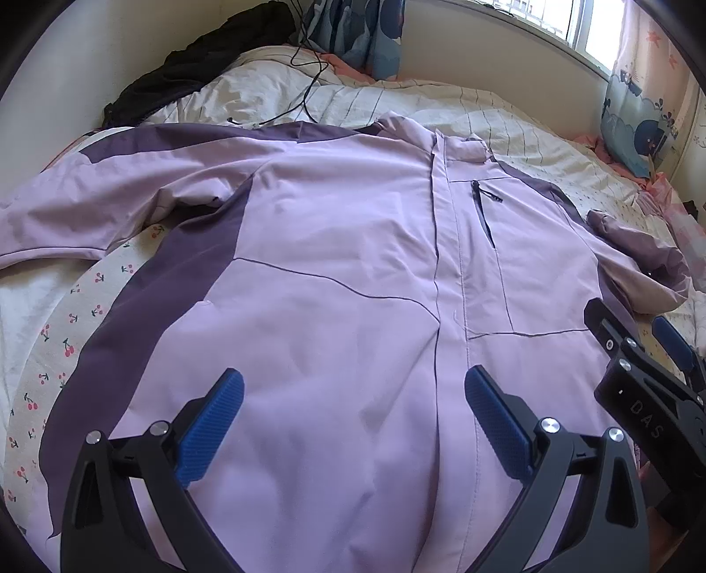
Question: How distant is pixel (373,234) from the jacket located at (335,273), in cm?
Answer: 5.1 cm

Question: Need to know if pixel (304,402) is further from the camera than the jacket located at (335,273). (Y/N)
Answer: N

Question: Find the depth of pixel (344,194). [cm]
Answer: 23.6 cm

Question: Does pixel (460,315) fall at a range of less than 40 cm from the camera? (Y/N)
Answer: Y

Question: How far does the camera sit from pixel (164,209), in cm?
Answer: 20.7 cm

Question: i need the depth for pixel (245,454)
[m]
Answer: 0.106 m

